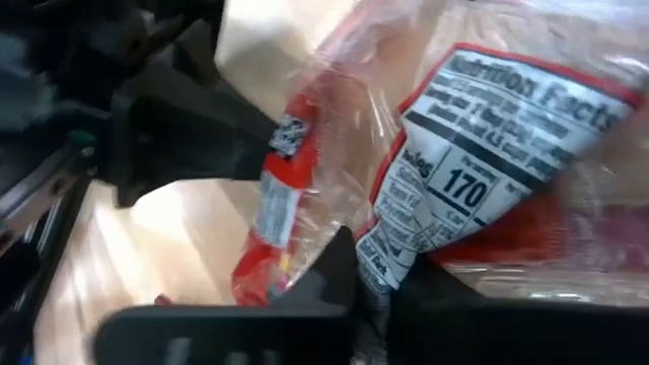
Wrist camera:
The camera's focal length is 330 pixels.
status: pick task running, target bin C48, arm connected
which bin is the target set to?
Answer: bin C48
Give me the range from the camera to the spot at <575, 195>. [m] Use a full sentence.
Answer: In camera coordinates, the spot at <575, 195> has a depth of 0.095 m.
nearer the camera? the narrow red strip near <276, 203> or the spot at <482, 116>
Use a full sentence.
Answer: The narrow red strip near <276, 203> and the spot at <482, 116> differ in depth, and the closer of them is the spot at <482, 116>.
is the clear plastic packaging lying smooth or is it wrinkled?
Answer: it's wrinkled and creased.
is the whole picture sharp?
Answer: no, a lot of it is blurry, especially the dark parts on the left and along the bottom.
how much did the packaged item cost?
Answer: can't tell from the photo
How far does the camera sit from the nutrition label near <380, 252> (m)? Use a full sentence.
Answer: From where the picture was taken, the nutrition label near <380, 252> is about 0.090 m away.
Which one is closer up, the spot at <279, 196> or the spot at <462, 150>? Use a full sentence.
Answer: In the comparison between the spot at <279, 196> and the spot at <462, 150>, the closer to the camera is the spot at <462, 150>.
